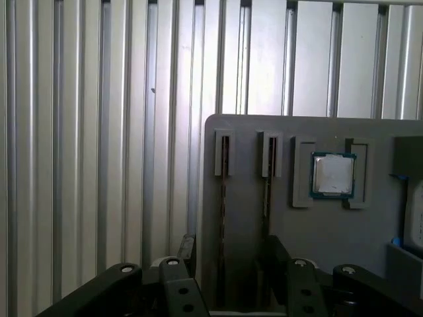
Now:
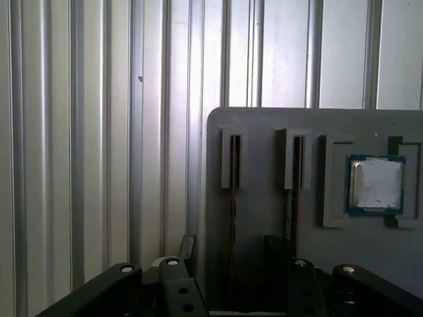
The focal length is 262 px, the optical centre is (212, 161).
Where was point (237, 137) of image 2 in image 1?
[227, 137]
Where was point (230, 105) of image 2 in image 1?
[223, 112]
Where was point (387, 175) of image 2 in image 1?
[341, 168]
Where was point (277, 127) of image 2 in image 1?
[258, 130]
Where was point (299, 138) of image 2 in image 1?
[273, 138]
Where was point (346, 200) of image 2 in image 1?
[310, 186]
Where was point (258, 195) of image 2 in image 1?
[243, 182]
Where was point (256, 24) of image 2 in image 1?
[244, 48]
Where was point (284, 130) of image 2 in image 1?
[262, 132]
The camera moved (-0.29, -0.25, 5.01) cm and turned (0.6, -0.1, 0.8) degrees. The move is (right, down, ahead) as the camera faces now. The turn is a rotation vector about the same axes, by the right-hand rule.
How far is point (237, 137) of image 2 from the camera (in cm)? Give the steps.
Same point in image 1: (227, 137)
Lens distortion: small
With the camera's turn undone = (227, 137) rotated by (-0.6, 0.1, -0.8) degrees = (227, 140)
Shift in x = 227 - 237 = -10 px
Pixels from centre = 227 - 212 = 15 px
Depth = (focal length * move right - pixels from centre * move ahead) / shift = (262 * (-0.29) - 15 * 5.01) / (-10) = (-75.98 - 75.15) / (-10) = -151.13 / (-10) = 15.1 cm
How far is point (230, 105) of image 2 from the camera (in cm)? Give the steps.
Same point in image 1: (223, 112)
Lens distortion: small
With the camera's turn undone = (223, 112) rotated by (-0.6, 0.1, -0.8) degrees = (223, 115)
Shift in y = 115 - 105 = 10 px
Pixels from centre = 115 - 161 = -46 px
Depth = (focal length * move down - pixels from centre * move ahead) / shift = (262 * (-0.25) - (-46) * 5.01) / 10 = (-65.5 - (-230.46)) / 10 = 164.96 / 10 = 16.5 cm
